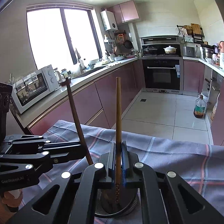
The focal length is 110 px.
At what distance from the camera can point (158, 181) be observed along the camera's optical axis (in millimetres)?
63

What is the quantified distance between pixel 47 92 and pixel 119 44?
2.04 metres

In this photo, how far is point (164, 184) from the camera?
0.06 m

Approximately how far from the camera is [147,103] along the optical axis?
6.005ft

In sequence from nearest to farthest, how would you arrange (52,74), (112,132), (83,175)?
(83,175)
(112,132)
(52,74)

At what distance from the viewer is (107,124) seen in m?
1.28

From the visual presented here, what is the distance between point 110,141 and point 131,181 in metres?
0.26

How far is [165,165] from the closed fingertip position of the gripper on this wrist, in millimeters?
152

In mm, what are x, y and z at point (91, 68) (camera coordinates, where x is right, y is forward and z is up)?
(-337, 1581, 698)

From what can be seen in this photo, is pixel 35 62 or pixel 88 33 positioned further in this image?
pixel 88 33

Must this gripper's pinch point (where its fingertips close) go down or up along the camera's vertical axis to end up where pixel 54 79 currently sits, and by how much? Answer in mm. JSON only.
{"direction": "up", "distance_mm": 350}

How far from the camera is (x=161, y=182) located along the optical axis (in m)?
0.06

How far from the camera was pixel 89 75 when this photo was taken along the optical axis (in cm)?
106.5

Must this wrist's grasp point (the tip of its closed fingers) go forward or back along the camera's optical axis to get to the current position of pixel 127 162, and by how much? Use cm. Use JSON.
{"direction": "back", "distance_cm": 4.0}

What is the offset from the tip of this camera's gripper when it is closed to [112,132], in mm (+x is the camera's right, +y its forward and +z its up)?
(-8, 214, -22)

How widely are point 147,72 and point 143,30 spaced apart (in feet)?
3.73

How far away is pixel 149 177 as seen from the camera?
0.209ft

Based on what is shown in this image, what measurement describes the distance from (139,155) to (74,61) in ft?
5.65

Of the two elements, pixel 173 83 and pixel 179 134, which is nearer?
pixel 179 134

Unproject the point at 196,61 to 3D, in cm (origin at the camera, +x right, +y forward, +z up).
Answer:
(148.5, 126.5, 94.6)

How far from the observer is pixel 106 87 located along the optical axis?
118.8 centimetres

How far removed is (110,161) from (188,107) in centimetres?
184.7

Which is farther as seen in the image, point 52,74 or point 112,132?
point 52,74

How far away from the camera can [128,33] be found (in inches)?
81.75

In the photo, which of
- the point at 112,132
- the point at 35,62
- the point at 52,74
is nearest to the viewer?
the point at 112,132

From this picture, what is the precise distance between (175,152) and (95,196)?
0.757 ft

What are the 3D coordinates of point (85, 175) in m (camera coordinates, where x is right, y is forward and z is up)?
(-0.021, 0.068, -0.047)
